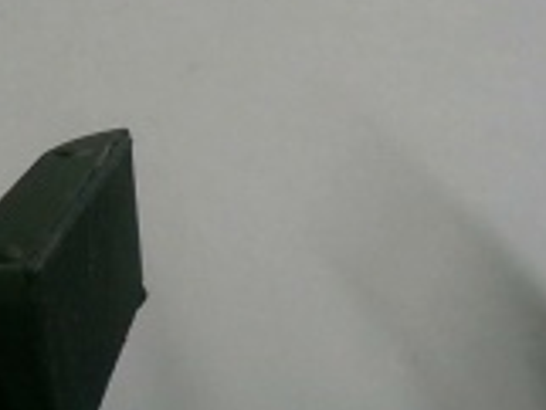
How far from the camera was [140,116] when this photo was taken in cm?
18.8

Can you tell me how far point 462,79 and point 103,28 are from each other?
106 mm

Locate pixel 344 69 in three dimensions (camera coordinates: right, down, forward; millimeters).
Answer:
(17, -31, 170)

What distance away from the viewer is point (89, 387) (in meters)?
0.082

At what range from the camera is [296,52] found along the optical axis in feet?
0.585

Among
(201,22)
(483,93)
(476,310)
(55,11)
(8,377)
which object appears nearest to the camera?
(8,377)

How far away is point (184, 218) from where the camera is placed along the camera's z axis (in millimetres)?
167

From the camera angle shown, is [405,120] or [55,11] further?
[55,11]

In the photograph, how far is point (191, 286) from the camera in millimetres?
157

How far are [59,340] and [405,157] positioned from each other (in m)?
0.095

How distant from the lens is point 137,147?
0.183m

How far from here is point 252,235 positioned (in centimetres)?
15.7

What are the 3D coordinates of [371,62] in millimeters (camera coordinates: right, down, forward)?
(23, -33, 168)

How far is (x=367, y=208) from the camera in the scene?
15.0 centimetres

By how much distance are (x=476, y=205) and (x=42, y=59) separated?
0.135 metres

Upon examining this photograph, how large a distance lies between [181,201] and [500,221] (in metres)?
0.071

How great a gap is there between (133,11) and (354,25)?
0.225 feet

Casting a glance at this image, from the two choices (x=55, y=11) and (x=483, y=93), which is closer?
(x=483, y=93)

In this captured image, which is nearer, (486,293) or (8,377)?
(8,377)

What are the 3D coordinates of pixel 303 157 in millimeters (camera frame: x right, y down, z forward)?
(7, -10, 162)

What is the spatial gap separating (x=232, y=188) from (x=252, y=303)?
0.095 ft

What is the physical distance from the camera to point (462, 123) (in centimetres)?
15.1

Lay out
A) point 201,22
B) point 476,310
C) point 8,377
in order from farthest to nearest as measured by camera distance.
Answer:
point 201,22 > point 476,310 > point 8,377
